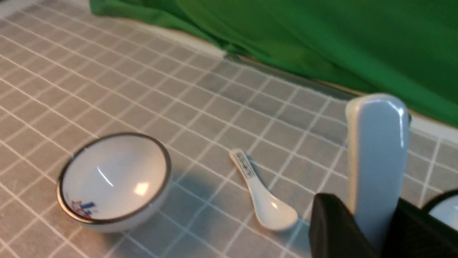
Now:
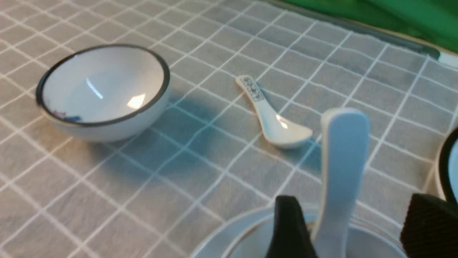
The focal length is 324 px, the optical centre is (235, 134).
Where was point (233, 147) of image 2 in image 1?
[229, 228]
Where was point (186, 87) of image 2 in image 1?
[186, 163]
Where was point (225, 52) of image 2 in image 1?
[218, 123]
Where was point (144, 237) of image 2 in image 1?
out of view
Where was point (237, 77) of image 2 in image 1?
[230, 151]
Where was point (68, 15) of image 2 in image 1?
[75, 88]
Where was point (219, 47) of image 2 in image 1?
[213, 119]
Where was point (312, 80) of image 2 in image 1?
[297, 152]
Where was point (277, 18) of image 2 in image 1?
[264, 85]
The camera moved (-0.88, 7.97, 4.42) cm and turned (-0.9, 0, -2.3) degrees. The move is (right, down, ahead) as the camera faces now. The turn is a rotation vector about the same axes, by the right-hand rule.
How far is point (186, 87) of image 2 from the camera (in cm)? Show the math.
In image 1: (186, 163)
Lens distortion: small
Without the rotation = (186, 163) rotated by (0.9, 0, 2.3) degrees = (185, 156)
Shift in y = 156 - 87 = 69 px
Pixels from centre = 156 - 134 = 22 px
Depth = (focal length · move down - pixels from centre · move ahead) / shift = (324 · 7.97 - 22 · 4.42) / 69 = (2582.28 - 97.24) / 69 = 2485.04 / 69 = 36.0 cm
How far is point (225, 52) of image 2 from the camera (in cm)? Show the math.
In image 1: (218, 123)
Lens distortion: small
Without the rotation = (218, 123) rotated by (0.9, 0, 2.3) degrees = (219, 117)
Shift in y = 117 - 52 = 65 px
Pixels from centre = 117 - 134 = -17 px
Depth = (focal length · move down - pixels from centre · move ahead) / shift = (324 · 7.97 - (-17) · 4.42) / 65 = (2582.28 - (-75.14)) / 65 = 2657.42 / 65 = 40.9 cm
